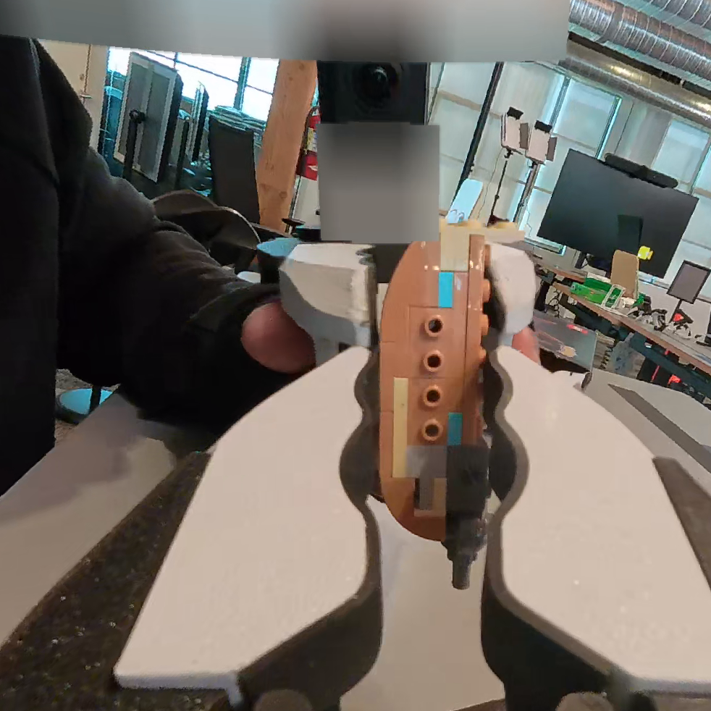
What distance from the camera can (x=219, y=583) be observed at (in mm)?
74

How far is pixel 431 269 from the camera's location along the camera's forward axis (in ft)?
0.419

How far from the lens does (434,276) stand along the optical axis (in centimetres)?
12.8

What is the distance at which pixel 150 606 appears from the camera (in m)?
0.071

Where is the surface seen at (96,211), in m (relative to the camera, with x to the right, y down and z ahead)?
(-0.149, -0.084, 0.382)

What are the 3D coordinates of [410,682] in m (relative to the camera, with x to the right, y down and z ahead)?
(0.025, 0.137, 0.233)

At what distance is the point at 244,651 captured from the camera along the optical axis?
0.065m

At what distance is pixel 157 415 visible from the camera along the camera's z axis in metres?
0.401

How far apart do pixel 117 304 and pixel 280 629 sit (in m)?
0.353

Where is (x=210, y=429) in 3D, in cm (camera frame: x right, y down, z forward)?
(-9.2, 5.2, 40.5)

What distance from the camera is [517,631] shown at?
0.066 meters

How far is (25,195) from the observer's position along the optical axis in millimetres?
311

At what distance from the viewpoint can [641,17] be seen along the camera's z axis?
4.659m
